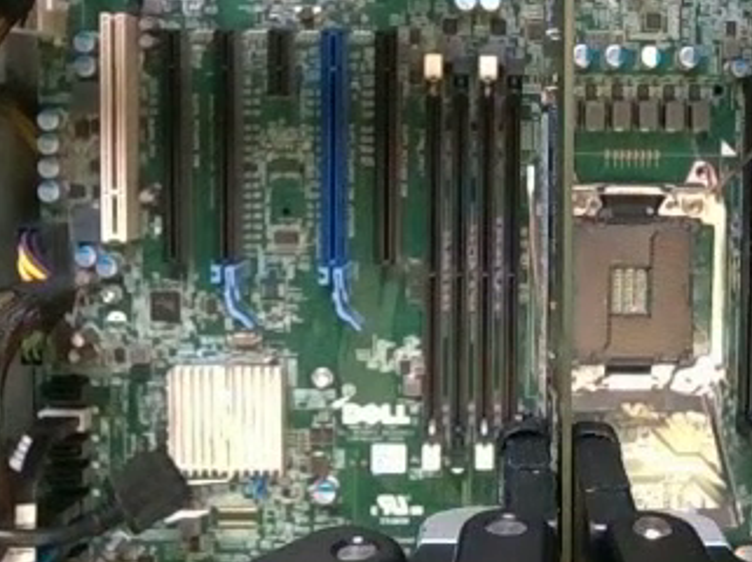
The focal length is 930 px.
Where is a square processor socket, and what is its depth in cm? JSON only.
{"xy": [636, 321], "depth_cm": 36.3}
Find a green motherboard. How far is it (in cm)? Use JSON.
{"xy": [312, 314], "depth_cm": 36.2}
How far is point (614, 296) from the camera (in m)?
0.363
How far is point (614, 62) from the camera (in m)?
0.353
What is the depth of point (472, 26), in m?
0.358
